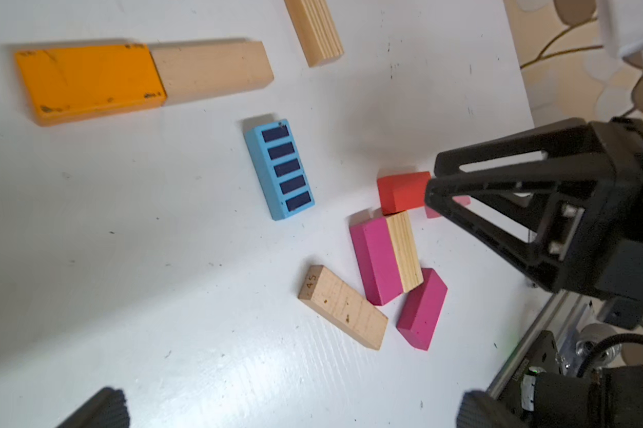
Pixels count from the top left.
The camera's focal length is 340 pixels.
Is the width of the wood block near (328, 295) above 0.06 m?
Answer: No.
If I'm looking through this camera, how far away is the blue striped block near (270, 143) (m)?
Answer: Roughly 0.217 m.
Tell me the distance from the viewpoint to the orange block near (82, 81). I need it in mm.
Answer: Roughly 159 mm.
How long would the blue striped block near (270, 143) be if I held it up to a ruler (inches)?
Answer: Roughly 2.2 in.
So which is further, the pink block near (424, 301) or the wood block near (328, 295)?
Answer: The pink block.
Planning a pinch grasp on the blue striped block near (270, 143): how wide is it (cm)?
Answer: Roughly 3.0 cm.
